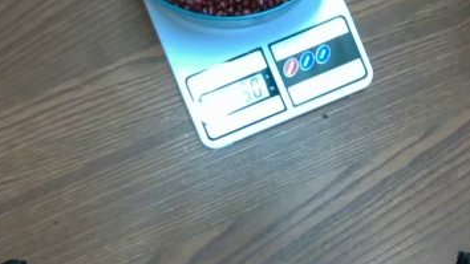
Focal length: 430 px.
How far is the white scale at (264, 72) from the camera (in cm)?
35.4
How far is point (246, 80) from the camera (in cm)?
35.2
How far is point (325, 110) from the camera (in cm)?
36.8
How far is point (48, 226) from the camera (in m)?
0.35
